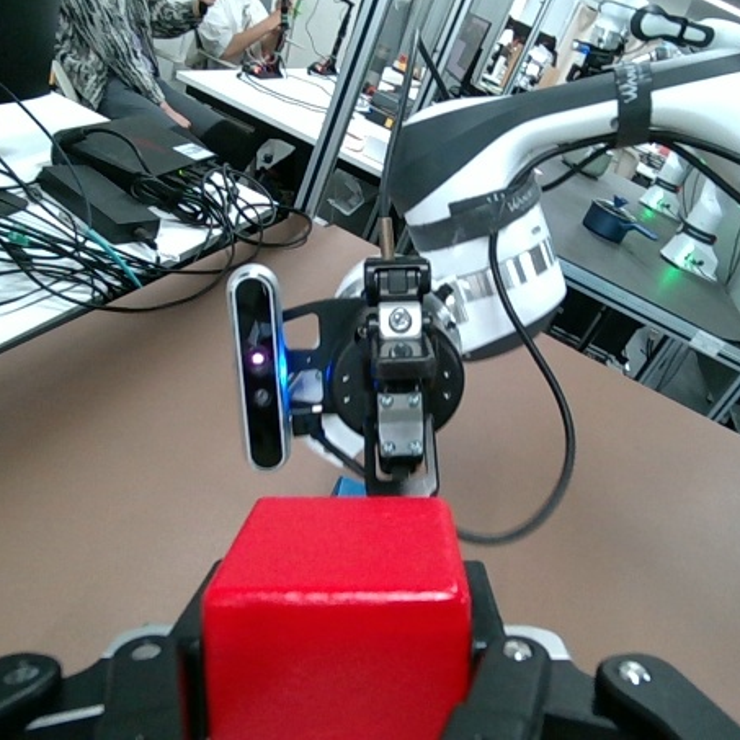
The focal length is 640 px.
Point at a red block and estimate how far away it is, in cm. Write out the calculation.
Pixel: (337, 600)
Edges: (203, 619), (469, 619)
Size in pixels = 469 - 203 = 266 px
Actual size ≈ 4.7 cm
Depth = focal length * actual size / size in pixels = 640 * 4.7 / 266 = 11.3 cm
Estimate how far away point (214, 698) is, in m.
0.114
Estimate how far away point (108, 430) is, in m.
0.625
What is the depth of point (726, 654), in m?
0.698
